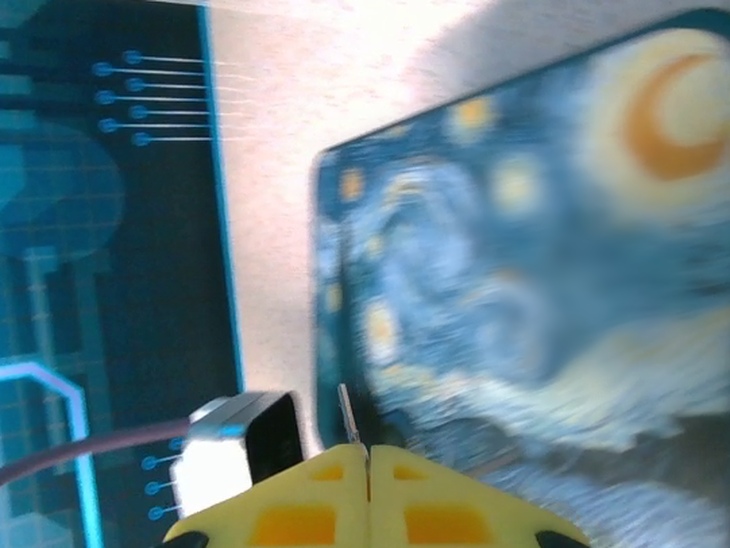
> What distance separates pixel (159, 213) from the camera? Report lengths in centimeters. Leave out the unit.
73.3
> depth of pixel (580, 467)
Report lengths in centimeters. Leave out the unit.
10.6
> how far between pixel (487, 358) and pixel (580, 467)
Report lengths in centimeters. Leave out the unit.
3.3
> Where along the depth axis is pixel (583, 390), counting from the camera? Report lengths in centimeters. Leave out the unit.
10.6
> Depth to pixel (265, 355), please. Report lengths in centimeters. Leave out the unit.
60.1
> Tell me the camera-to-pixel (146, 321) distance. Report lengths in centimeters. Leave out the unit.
72.6
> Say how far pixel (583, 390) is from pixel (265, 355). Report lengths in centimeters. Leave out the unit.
52.5
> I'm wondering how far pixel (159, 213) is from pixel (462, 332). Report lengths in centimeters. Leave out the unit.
67.8
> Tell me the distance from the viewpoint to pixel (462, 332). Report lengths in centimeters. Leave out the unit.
13.9
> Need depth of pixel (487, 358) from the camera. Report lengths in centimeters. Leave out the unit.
13.0
